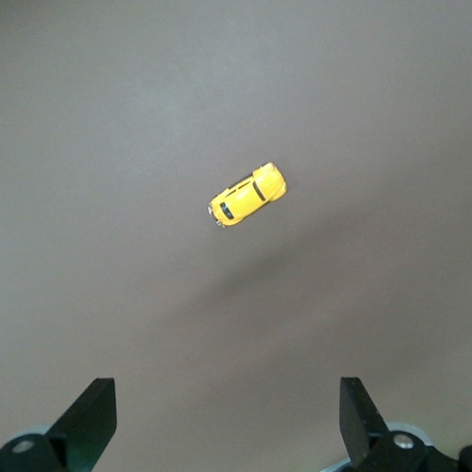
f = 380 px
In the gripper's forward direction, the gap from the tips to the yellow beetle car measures 13.7 inches.
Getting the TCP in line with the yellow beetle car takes 0.9 inches right and 4.0 inches up.
